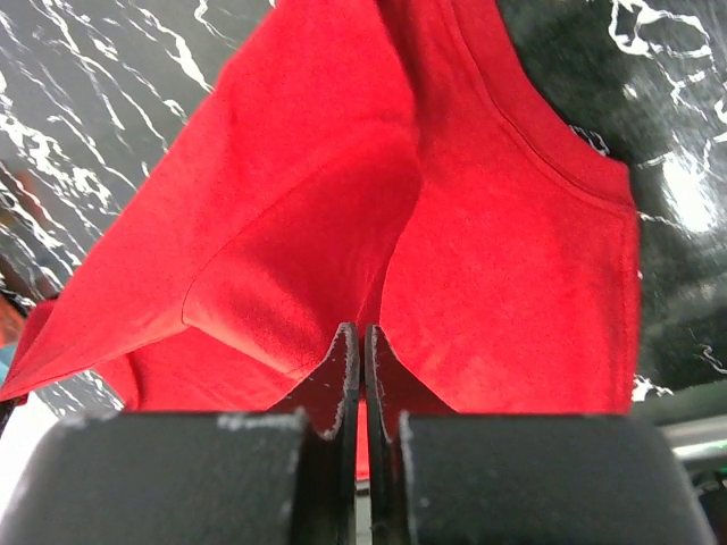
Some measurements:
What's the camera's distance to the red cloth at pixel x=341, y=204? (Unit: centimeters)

23.9 cm

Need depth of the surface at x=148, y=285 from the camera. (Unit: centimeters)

36.8 cm

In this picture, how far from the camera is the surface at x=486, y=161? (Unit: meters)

0.252 m

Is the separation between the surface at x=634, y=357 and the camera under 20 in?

yes

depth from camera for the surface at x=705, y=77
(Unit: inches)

7.7 in

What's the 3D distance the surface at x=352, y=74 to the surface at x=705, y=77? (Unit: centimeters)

17.3 cm

